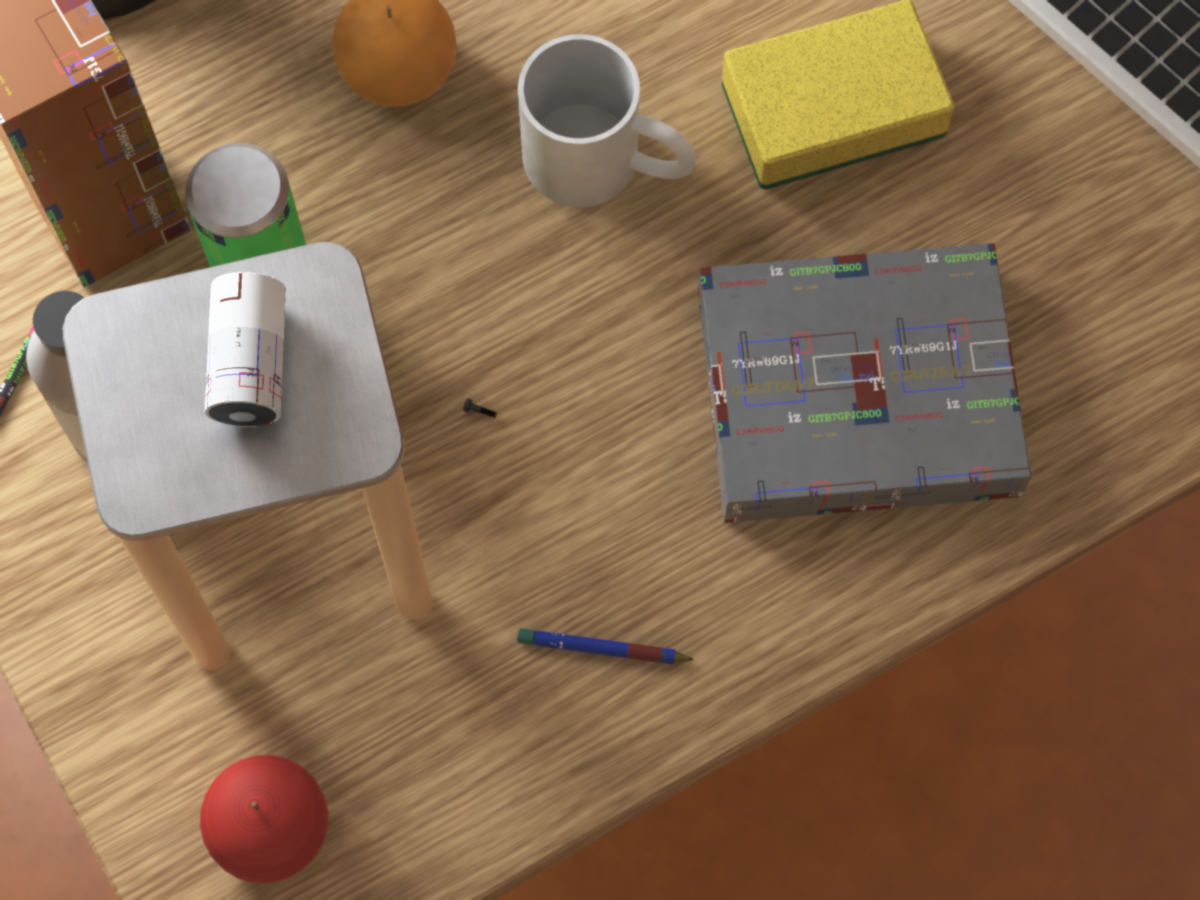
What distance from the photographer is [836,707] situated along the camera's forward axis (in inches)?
89.71

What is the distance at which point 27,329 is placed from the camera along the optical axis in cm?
139.0

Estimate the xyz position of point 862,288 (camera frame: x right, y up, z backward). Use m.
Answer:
(0.143, 0.088, -1.361)

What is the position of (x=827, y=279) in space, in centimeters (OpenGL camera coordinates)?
(12.4, 9.3, -136.2)

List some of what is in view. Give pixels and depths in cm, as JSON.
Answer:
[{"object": "bolt", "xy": [478, 408], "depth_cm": 136.9}, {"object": "pen", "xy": [601, 646], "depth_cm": 132.2}]

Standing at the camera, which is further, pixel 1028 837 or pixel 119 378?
pixel 1028 837

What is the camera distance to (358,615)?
4.384 feet

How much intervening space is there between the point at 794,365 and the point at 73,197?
392mm

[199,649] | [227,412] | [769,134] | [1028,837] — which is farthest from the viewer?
[1028,837]

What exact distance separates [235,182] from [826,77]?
0.345m

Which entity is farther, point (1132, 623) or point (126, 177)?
point (1132, 623)

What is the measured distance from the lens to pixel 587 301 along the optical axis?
1.396m

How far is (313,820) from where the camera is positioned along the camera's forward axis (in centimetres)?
125.3

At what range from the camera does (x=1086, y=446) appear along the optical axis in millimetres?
1367

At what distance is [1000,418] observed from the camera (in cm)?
133.6

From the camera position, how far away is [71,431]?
1.310 meters

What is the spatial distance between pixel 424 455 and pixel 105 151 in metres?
0.238

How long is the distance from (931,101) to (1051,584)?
3.293ft
